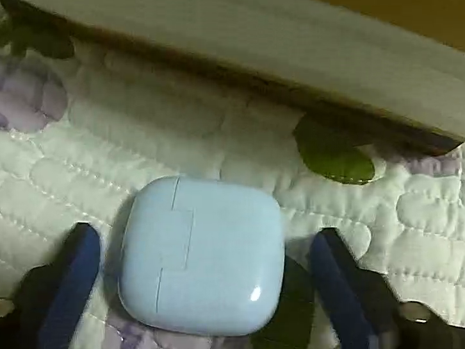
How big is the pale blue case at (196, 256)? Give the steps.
True span: about 4.7 cm
Endpoints: (122, 248), (283, 266)
Span in pixels = sqrt((283 - 122)^2 + (266 - 248)^2) = 162 px
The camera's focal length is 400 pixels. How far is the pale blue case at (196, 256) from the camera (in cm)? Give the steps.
Depth = focal length * true span / span in pixels = 400 * 4.7 / 162 = 11.6 cm
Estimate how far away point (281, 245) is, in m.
0.11
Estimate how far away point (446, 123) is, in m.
0.12
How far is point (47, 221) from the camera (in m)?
0.12
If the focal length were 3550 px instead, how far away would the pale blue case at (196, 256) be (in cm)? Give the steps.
Depth = focal length * true span / span in pixels = 3550 * 4.7 / 162 = 103.0 cm
